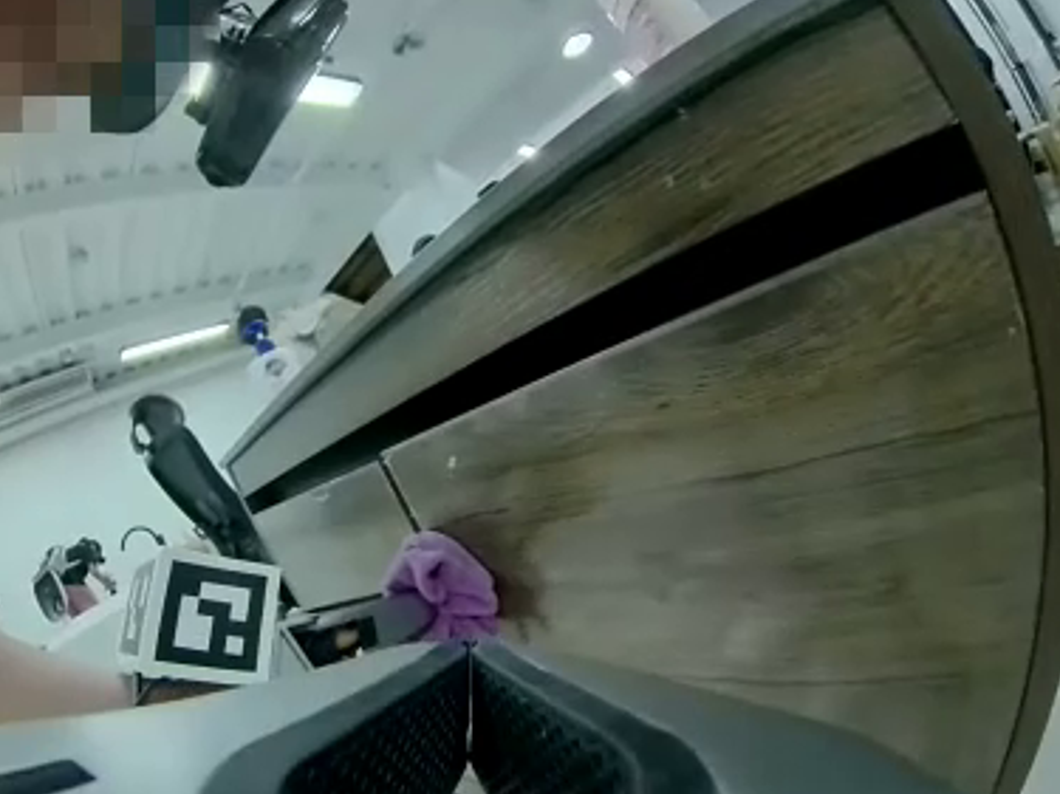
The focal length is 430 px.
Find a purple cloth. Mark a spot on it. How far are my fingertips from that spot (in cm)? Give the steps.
Where the fingertips would meet: at (443, 633), depth ≈ 10.7 cm
Purple cloth: at (431, 569), depth ≈ 28.8 cm
Forward = object depth − fingertip depth = 28.8 − 10.7 = 18.1 cm
Right of the fingertips ≈ -2.0 cm
Down from the fingertips ≈ 4.2 cm
Total distance = √(forward² + right² + down²) = √(18.1² + (-2.0)² + 4.2²) = 18.7 cm
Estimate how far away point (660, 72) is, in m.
0.120
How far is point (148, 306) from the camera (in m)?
3.366
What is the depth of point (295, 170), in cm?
285.9
